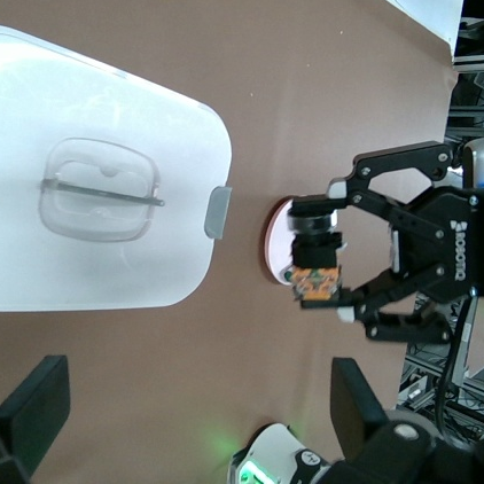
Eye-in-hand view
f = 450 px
Query: Test item: indicate whether the orange switch at <317, 259> is located left or right of the gripper.
Result: right
Query: What is the current distance between the fingertips and the box at <56, 174>? A rough figure will do.
Result: approx. 11 inches
Query: Tell me how much farther the gripper must advance to line up with the orange switch at <317, 259>. A rough figure will do.
Result: approx. 7 inches
